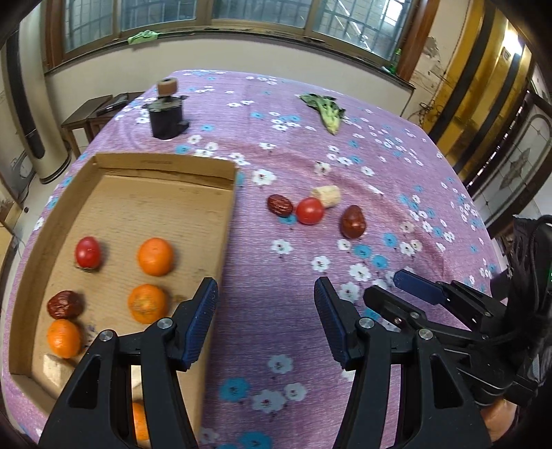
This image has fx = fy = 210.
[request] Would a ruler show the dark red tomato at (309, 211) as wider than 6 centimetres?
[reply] no
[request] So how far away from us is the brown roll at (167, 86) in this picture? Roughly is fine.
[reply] 24 centimetres
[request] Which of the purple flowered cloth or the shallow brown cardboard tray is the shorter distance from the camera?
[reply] the purple flowered cloth
